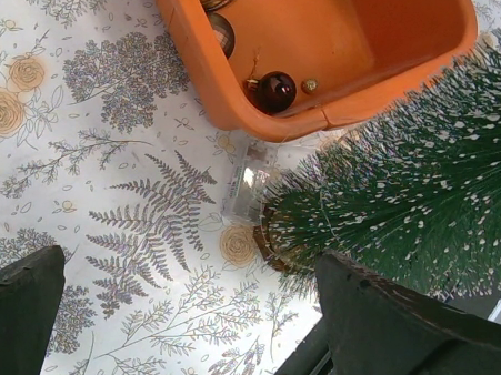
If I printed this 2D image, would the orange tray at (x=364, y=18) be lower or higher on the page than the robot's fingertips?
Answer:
In the 2D image, the orange tray at (x=364, y=18) appears higher than the robot's fingertips.
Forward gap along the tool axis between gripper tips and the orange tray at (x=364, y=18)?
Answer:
Moving straight along its axis, the tool tip reaches the level of the orange tray at (x=364, y=18) after 14.8in.
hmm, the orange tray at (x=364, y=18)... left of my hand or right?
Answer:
For alignment with the orange tray at (x=364, y=18), the direction of travel is right.
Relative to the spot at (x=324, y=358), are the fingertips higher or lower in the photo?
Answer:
The fingertips are higher in the photo.
